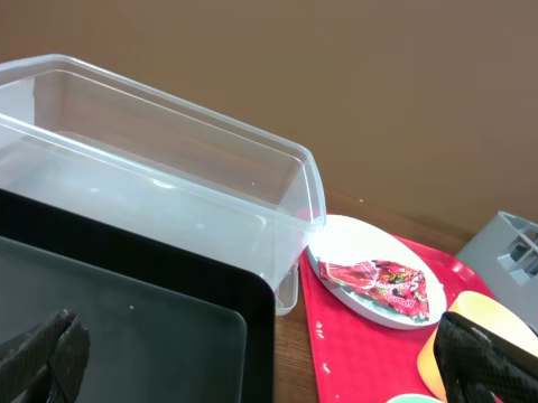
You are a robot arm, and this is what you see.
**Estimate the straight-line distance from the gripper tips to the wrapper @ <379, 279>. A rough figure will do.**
Approximately 322 mm.

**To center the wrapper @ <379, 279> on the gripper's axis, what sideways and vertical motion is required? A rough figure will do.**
Right: 124 mm, then down: 173 mm.

